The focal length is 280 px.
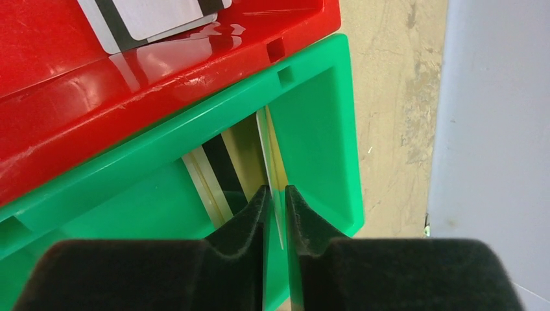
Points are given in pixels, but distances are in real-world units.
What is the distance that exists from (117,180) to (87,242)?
0.048m

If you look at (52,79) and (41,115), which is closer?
(41,115)

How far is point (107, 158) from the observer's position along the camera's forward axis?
7.5 centimetres

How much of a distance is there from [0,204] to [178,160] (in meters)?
0.101

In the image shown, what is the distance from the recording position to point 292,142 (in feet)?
0.574

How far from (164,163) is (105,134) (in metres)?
0.017

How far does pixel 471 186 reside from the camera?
426mm

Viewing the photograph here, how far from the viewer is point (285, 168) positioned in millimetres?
200

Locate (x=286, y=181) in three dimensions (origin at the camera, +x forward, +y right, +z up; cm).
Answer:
(20.6, 0.4, -1.5)

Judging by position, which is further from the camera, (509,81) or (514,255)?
(514,255)

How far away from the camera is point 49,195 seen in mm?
68

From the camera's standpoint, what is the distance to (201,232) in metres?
0.192

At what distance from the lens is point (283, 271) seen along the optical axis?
15.9cm

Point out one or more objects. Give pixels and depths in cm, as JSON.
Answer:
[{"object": "red bin", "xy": [65, 97], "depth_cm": 9.0}, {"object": "green bin", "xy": [324, 129], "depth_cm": 14.3}, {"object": "striped card", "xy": [149, 16], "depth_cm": 12.4}]

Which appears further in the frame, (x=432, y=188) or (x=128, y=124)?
(x=432, y=188)

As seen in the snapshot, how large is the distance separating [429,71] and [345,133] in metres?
0.252

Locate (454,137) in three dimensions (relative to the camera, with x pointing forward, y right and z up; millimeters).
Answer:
(410, 255, 34)

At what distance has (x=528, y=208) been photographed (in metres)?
0.375
